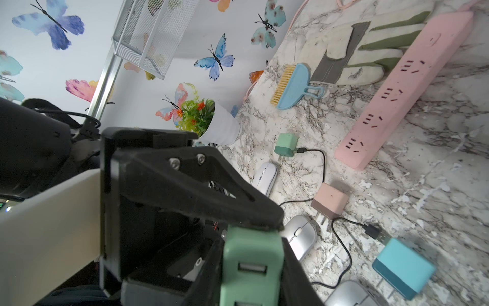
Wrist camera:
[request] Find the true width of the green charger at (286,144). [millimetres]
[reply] Approximately 45 millimetres.
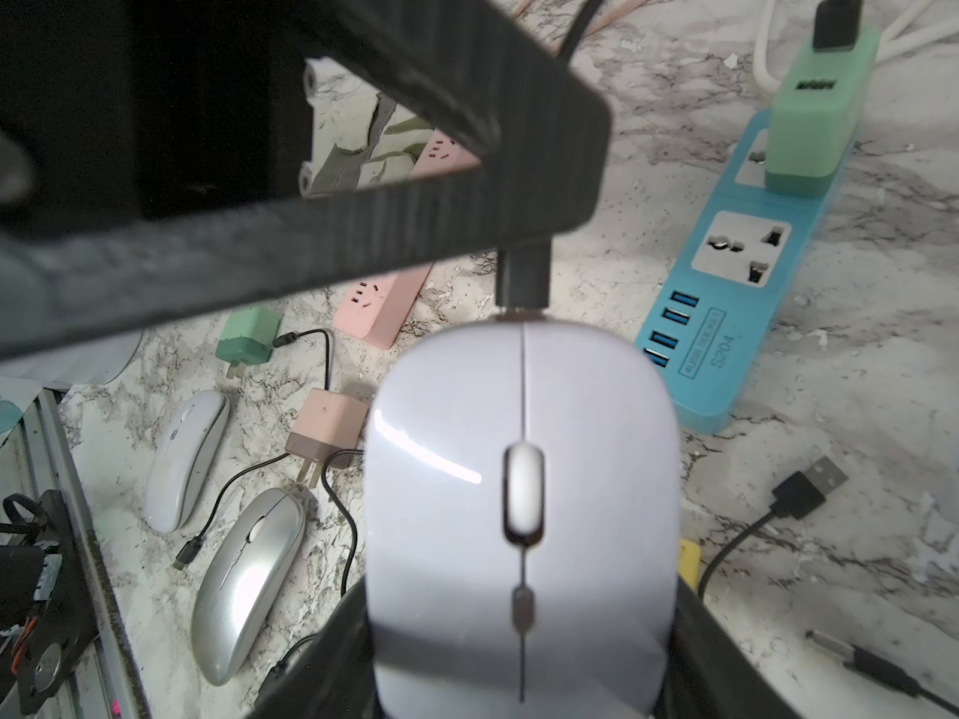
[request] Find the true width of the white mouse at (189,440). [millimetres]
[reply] Approximately 46 millimetres.
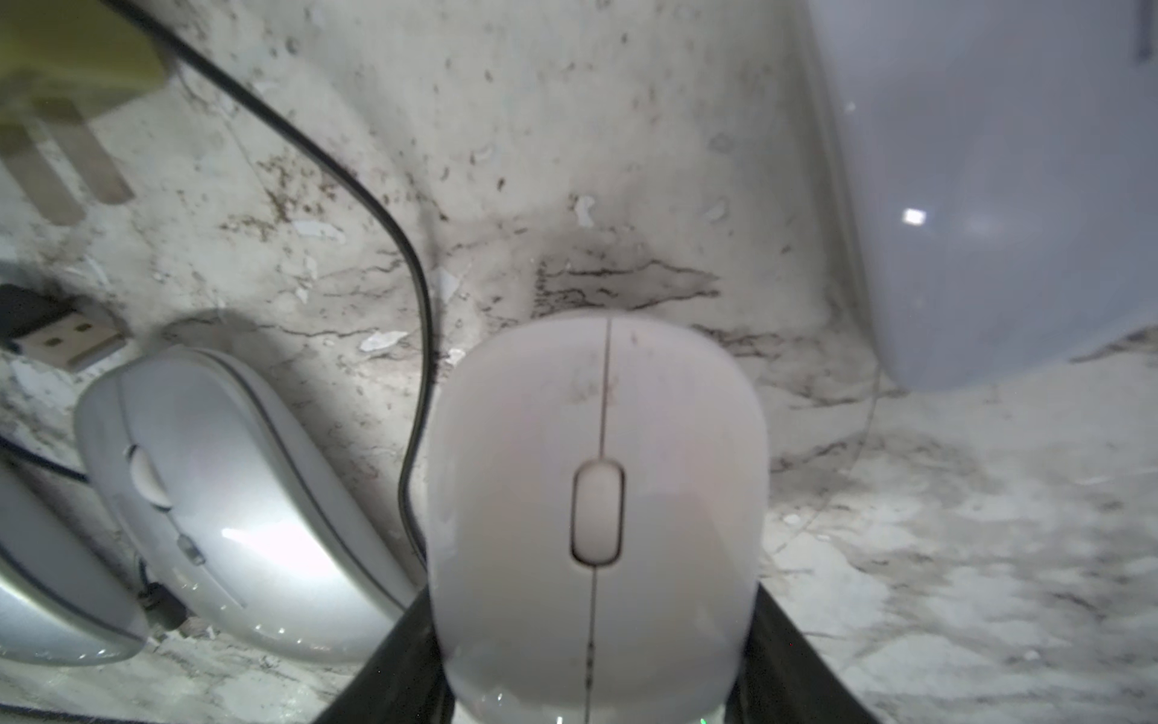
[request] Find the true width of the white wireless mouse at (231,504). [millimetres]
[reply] Approximately 54 millimetres.
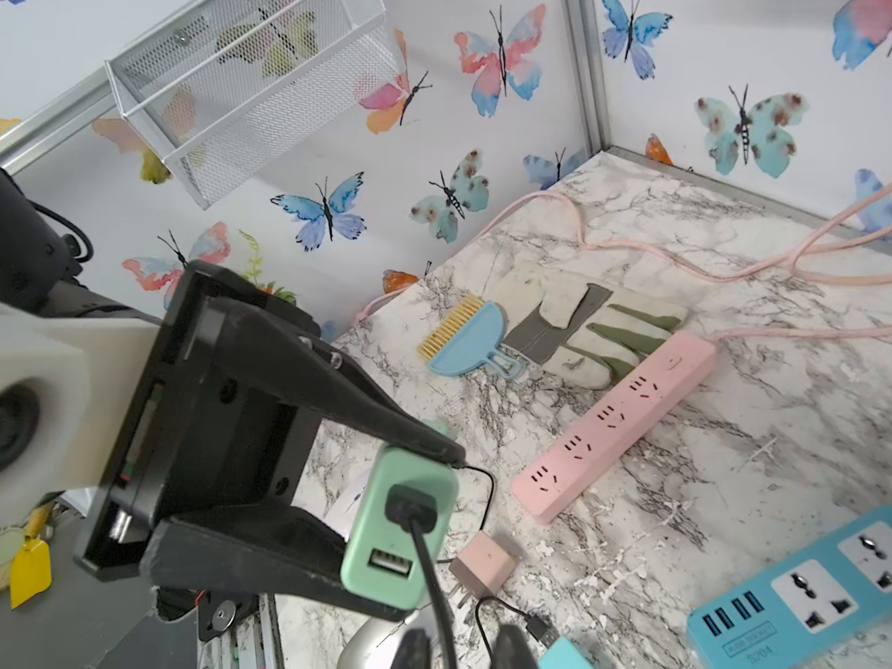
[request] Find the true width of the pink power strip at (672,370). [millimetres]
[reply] Approximately 47 millimetres.
